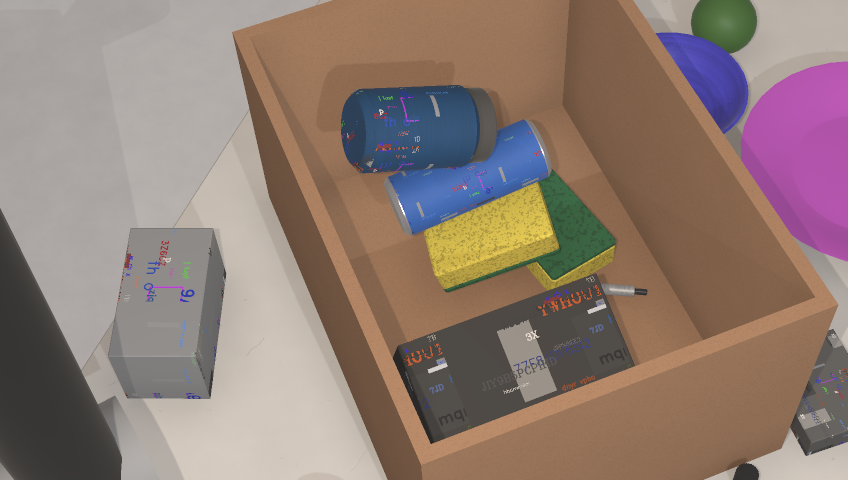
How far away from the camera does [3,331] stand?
0.598m

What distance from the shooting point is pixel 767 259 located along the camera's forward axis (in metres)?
0.984

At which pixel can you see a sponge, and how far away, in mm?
[492, 239], 1167 mm

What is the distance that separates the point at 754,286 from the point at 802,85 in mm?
341

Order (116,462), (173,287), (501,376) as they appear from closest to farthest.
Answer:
(116,462)
(501,376)
(173,287)

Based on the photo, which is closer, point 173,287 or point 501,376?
point 501,376

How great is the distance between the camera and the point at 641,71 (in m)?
1.092

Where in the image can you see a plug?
(622, 290)

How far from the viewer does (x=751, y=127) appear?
1.263m

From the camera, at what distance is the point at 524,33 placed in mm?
1207

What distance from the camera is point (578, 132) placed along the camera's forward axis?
1.292 metres

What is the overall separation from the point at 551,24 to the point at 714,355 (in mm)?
406

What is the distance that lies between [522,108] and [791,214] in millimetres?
262

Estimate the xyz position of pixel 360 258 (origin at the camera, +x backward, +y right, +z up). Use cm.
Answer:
(-122.3, -5.6, -1.6)

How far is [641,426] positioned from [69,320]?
1236mm

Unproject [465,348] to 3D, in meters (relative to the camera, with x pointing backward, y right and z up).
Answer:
(-1.066, 0.032, -0.083)

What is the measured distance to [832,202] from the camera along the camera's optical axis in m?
1.235

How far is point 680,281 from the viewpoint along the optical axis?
1168 millimetres

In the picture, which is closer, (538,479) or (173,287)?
(538,479)
